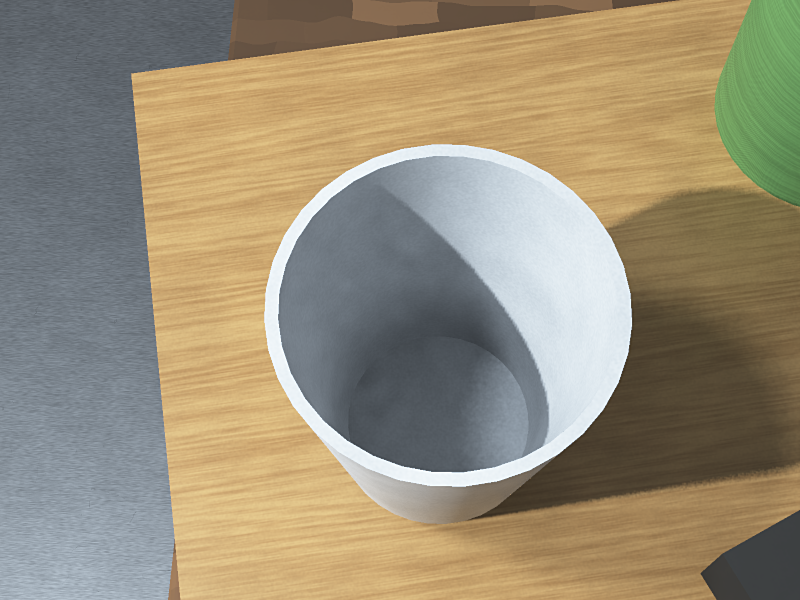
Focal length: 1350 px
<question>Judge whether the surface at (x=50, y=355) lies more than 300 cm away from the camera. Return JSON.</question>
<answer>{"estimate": false}</answer>
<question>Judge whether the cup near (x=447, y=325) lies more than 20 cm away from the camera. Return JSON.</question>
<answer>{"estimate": true}</answer>
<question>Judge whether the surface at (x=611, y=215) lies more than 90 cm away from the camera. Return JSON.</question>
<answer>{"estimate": false}</answer>
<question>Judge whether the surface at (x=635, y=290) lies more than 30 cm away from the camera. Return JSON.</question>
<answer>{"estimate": true}</answer>
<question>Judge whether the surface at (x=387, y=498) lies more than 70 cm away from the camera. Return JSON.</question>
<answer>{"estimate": false}</answer>
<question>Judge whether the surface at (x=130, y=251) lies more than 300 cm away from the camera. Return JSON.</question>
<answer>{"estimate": false}</answer>
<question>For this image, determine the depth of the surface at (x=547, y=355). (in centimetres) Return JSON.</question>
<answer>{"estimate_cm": 35.2}</answer>
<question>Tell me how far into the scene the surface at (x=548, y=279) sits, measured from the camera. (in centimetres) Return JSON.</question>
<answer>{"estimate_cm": 33.3}</answer>
